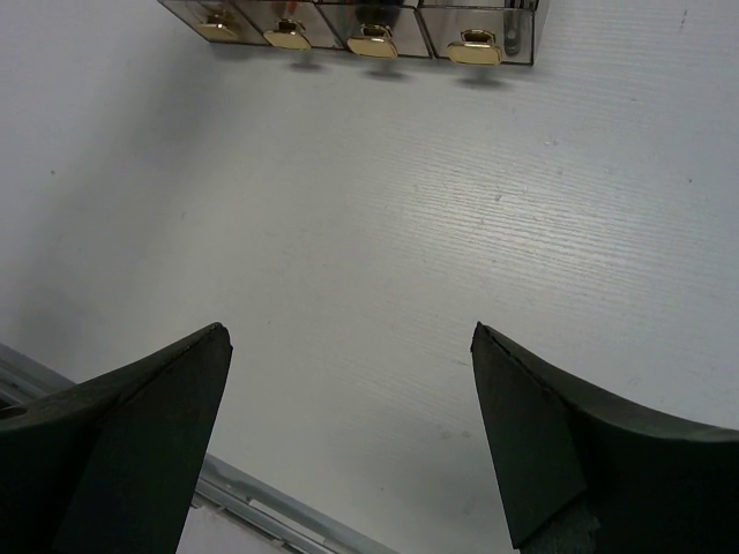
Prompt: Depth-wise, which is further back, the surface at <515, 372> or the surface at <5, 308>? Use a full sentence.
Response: Depth comparison of the surface at <515, 372> and the surface at <5, 308>: the farther is the surface at <5, 308>.

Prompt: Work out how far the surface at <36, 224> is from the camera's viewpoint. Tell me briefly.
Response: The camera depth at the surface at <36, 224> is 51.7 cm.

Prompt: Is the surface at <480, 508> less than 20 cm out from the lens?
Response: no

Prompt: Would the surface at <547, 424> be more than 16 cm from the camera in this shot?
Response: no

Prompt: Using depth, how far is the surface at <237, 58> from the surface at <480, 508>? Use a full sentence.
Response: A string stretched from the surface at <237, 58> to the surface at <480, 508> would measure 45.1 cm.

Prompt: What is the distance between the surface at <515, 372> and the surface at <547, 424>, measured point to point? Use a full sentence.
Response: distance from the surface at <515, 372> to the surface at <547, 424> is roughly 2.0 cm

